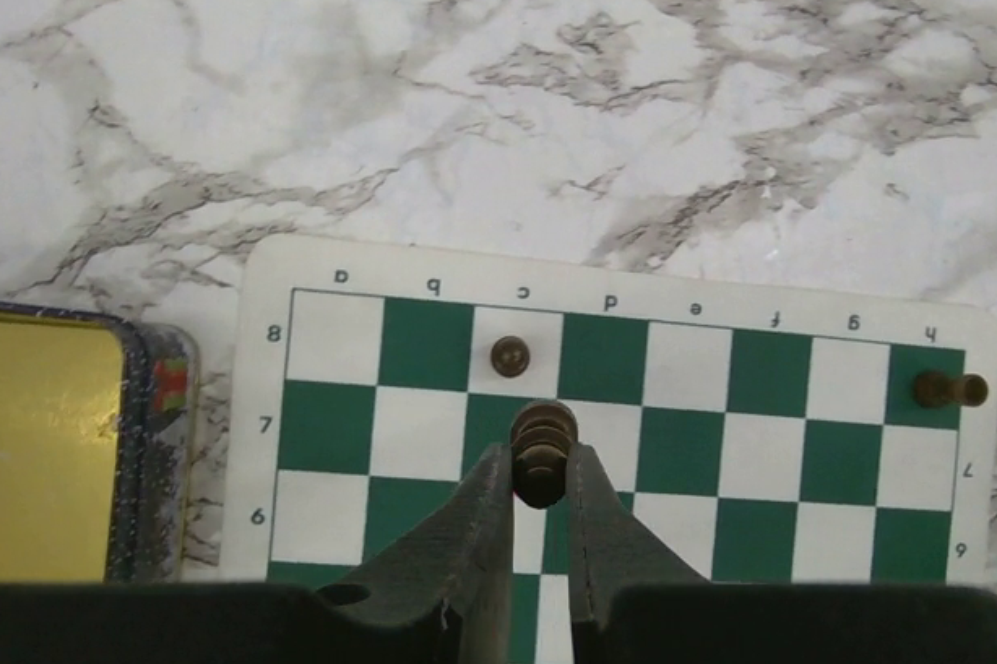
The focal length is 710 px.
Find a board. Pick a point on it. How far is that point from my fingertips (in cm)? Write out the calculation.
Where the fingertips would meet: pixel (542, 459), depth ~ 14.9 cm
Board: pixel (419, 343), depth ~ 29.2 cm
Ahead = object depth - fingertip depth = 29.2 - 14.9 = 14.3 cm
Right of the fingertips ~ -5.8 cm
Down from the fingertips ~ -3.0 cm
Straight-line distance = sqrt(ahead**2 + right**2 + down**2) = sqrt(14.3**2 + (-5.8)**2 + (-3.0)**2) = 15.7 cm
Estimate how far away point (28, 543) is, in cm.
27.2
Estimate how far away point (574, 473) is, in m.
0.12
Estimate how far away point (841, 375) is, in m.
0.31
